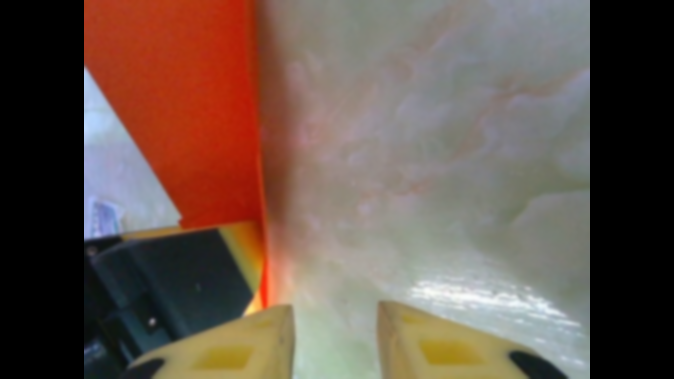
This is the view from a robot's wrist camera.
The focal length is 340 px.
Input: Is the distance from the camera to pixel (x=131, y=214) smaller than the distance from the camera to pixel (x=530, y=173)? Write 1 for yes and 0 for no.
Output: 0
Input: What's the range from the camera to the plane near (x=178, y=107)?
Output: 17.7cm, roughly.
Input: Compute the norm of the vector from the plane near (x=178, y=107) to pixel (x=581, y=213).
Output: I'd say 17.8cm.
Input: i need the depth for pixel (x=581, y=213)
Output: Estimated at 9.0cm.
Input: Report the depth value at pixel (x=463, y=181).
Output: Depth: 10.9cm.
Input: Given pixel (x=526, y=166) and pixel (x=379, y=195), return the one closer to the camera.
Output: pixel (x=526, y=166)
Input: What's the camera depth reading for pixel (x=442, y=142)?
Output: Depth: 11.1cm.
